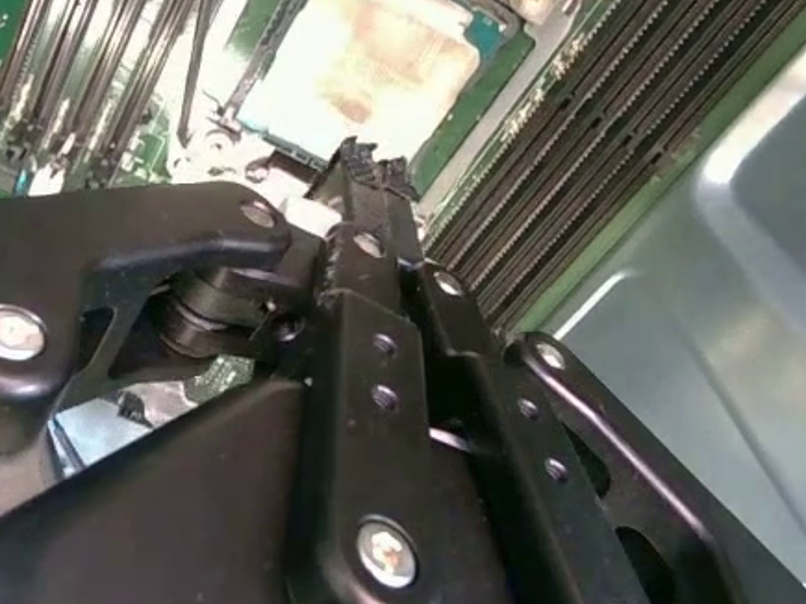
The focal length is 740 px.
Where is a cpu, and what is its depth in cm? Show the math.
Location: (369, 50)
Edges: (289, 26), (442, 120)
Apparent span = sqrt((442 - 289)**2 + (120 - 26)**2) = 180 px
Physical span ~ 4.4 cm
Distance from the camera = focal length * physical span / apparent span = 740 * 4.4 / 180 = 18.1 cm
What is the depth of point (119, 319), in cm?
9.6
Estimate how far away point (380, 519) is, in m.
0.065
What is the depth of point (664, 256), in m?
0.195
